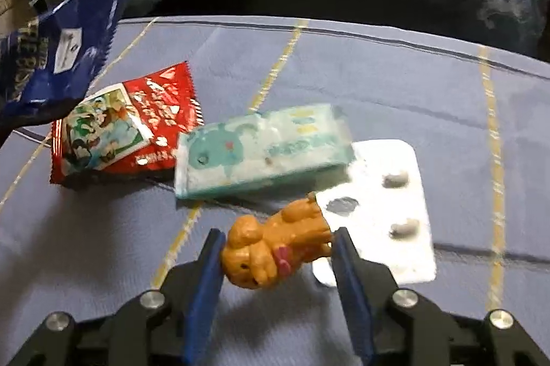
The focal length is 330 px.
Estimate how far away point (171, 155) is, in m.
0.181
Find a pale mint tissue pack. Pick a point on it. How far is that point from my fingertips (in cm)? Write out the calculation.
Where the fingertips would meet: pixel (283, 243), depth ≈ 12.9 cm
Pale mint tissue pack: pixel (263, 150), depth ≈ 16.6 cm
Ahead = object depth - fingertip depth = 16.6 - 12.9 = 3.7 cm
Right of the fingertips ≈ -1.0 cm
Down from the fingertips ≈ -3.7 cm
Straight-line distance = √(ahead² + right² + down²) = √(3.7² + (-1.0)² + (-3.7)²) = 5.3 cm
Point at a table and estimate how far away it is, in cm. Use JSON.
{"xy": [520, 129], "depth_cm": 18.1}
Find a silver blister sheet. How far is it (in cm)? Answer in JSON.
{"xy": [392, 193], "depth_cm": 16.3}
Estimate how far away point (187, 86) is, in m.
0.211
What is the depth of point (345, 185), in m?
0.169
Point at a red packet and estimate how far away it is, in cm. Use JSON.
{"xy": [123, 129], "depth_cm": 17.8}
